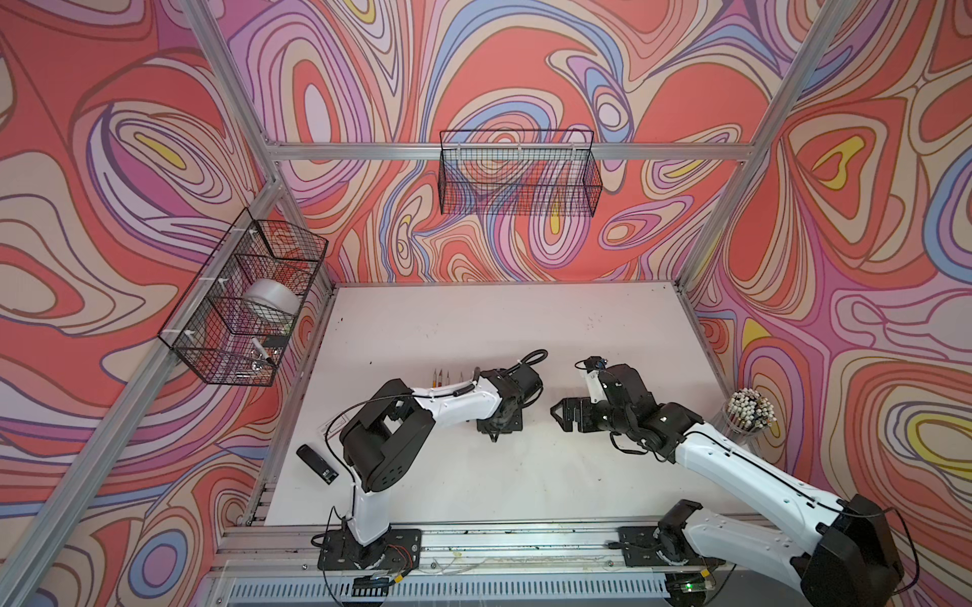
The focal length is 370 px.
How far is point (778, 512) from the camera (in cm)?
45.0
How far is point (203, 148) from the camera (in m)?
0.733
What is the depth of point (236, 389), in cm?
82.8
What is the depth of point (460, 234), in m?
1.128
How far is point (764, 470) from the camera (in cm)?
48.0
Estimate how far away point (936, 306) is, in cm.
55.4
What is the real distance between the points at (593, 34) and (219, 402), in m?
1.088
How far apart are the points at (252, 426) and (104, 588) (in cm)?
36.8
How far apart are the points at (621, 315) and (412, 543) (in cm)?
82.6
